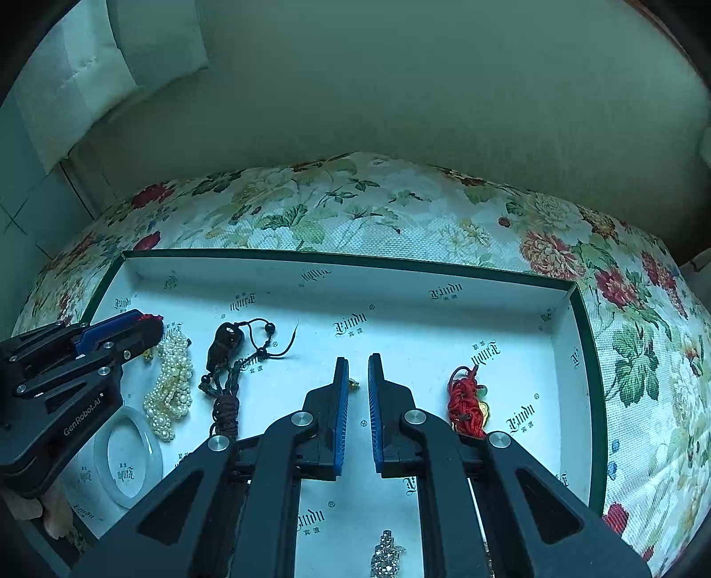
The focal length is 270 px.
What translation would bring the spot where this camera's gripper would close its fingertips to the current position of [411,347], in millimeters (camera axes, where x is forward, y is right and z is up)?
(13, 27, 10)

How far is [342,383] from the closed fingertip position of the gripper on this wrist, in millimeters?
31

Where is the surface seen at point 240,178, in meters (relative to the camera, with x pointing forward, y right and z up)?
(0.298, -0.150, 0.151)

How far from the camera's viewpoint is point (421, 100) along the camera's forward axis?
259 mm

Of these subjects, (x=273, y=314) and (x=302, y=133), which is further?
(x=302, y=133)

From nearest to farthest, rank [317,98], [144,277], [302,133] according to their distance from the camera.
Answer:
1. [144,277]
2. [317,98]
3. [302,133]

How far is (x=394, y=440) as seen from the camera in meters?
0.070

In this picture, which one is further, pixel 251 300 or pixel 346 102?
pixel 346 102

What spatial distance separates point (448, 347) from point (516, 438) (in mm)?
64

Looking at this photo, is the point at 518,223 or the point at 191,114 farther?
the point at 191,114

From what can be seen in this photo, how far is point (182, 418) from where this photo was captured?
12.3 cm

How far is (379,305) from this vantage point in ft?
0.511

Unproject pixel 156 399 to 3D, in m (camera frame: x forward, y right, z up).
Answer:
(0.117, -0.116, -0.058)

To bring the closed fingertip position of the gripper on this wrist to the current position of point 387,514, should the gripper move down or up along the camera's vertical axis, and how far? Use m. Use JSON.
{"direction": "down", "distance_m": 0.062}

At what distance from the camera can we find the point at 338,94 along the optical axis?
26.6 centimetres

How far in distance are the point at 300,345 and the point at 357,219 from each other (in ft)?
0.365

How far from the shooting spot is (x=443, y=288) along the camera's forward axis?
14.1cm

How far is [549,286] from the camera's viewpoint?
0.123 meters

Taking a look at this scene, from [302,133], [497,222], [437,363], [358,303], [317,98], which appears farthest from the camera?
[302,133]

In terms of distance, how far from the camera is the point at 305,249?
0.195 meters

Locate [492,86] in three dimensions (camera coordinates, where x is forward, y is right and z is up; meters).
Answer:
(0.220, 0.159, 0.251)

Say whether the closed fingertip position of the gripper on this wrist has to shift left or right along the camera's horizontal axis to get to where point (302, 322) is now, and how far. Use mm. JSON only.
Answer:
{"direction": "left", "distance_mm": 33}

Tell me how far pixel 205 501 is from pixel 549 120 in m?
0.434

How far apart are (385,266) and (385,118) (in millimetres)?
257

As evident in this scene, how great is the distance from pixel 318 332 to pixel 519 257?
0.174m

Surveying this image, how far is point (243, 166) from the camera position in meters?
0.353

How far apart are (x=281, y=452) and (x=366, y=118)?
1.156 feet
